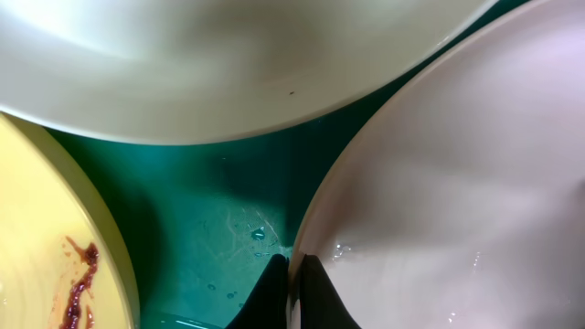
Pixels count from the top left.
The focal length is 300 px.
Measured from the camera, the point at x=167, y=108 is 76 millimeters away.
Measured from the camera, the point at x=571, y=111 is 85 millimeters away.
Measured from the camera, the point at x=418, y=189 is 96 millimeters away.
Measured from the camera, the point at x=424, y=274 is 109 millimeters away.
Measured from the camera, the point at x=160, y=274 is 115 millimeters away.
